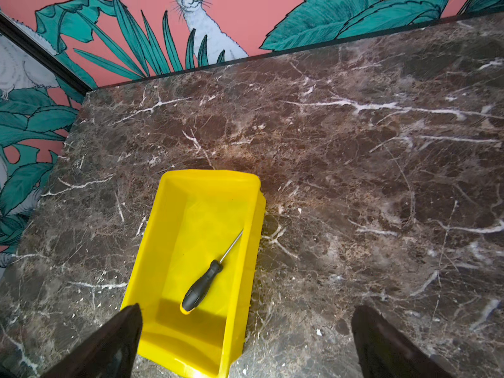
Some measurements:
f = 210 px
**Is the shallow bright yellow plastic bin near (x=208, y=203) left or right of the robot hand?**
Left.

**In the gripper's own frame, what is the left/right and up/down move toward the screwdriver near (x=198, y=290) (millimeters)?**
Left by 68 millimeters, down by 180 millimeters.

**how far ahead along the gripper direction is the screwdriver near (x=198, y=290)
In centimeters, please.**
Around 16.7 centimeters.

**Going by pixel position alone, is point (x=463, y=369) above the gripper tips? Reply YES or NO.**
NO.

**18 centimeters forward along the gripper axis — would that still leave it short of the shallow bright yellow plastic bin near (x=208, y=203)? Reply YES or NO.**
YES.

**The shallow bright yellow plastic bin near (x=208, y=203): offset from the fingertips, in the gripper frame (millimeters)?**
Left by 64 millimeters, down by 106 millimeters, forward by 286 millimeters.

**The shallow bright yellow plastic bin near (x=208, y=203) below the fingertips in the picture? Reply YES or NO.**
NO.

